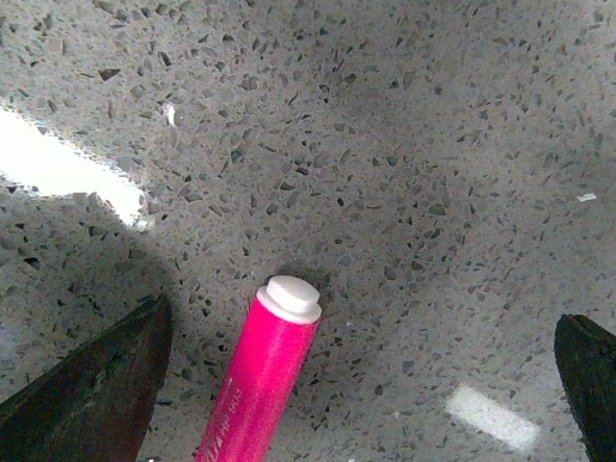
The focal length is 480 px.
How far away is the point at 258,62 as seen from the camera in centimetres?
9.4

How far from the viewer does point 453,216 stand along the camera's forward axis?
0.373ft

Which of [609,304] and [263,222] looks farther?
[609,304]

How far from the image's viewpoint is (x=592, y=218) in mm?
124

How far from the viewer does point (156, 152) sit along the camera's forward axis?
94 millimetres

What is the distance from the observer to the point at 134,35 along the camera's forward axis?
3.46 inches

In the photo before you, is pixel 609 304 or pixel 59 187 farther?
pixel 609 304

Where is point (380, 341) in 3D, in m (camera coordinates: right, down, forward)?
(0.018, 0.027, 0.118)

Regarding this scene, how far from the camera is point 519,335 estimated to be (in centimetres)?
12.8

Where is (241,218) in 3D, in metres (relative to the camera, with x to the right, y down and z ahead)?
(-0.014, -0.003, 0.101)

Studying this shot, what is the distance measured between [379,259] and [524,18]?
6.5cm

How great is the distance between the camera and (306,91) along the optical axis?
0.321ft

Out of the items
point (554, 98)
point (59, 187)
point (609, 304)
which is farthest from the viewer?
point (609, 304)

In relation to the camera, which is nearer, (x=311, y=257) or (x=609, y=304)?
(x=311, y=257)

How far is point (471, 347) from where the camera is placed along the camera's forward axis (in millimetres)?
125

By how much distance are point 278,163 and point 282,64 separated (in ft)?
0.066

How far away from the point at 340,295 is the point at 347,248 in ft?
0.037

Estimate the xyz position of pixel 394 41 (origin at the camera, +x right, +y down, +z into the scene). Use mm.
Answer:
(18, -40, 100)

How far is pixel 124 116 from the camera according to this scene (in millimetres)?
91

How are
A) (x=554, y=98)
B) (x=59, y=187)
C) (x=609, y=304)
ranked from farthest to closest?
(x=609, y=304)
(x=554, y=98)
(x=59, y=187)

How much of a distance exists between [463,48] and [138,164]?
0.074 metres

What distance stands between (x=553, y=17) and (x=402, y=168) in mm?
51

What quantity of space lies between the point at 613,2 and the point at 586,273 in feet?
0.228
